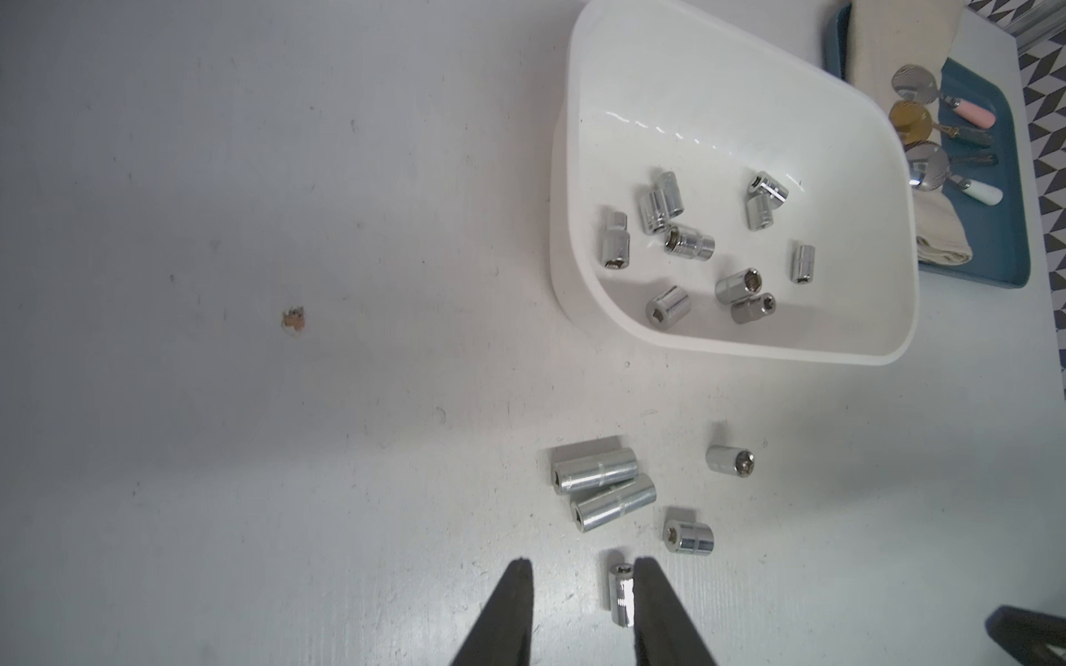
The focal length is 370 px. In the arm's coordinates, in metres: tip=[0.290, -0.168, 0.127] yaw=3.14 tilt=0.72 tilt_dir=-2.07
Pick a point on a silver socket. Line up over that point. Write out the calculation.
Silver socket: pixel (630, 495)
Where the gripper would land: (476, 483)
Gap right in the image ≈ 0.085 m
Gap up in the image ≈ -0.010 m
Image right, in the arm's axes = (cos(yaw), sin(yaw)) = (cos(3.14), sin(3.14)) = (-1.000, 0.002)
Image up, in the arm's axes = (-sin(yaw), cos(yaw)) = (-0.002, -1.000)
Move = gap right · image right + gap up · image up = 0.085 · (-1.000, 0.002) + (-0.010) · (-0.002, -1.000) = (-0.085, 0.010) m
New position = tip + move = (0.290, -0.168) + (-0.085, 0.010) = (0.205, -0.158) m
Length of the move = √((-0.085)² + 0.010²) = 0.086 m
Lined up already (within 0.02 m)? 0.086 ≥ 0.02, so no
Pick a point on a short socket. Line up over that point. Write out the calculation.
Short socket: pixel (742, 285)
Where the gripper would land: (476, 483)
Gap right in the image ≈ 0.173 m
Gap up in the image ≈ 0.114 m
Image right, in the arm's axes = (cos(yaw), sin(yaw)) = (cos(3.14), sin(3.14)) = (-1.000, 0.002)
Image up, in the arm's axes = (-sin(yaw), cos(yaw)) = (-0.002, -1.000)
Move = gap right · image right + gap up · image up = 0.173 · (-1.000, 0.002) + 0.114 · (-0.002, -1.000) = (-0.173, -0.114) m
New position = tip + move = (0.290, -0.168) + (-0.173, -0.114) = (0.117, -0.282) m
Length of the move = √((-0.173)² + (-0.114)²) = 0.207 m
Lined up already (within 0.02 m)? 0.207 ≥ 0.02, so no
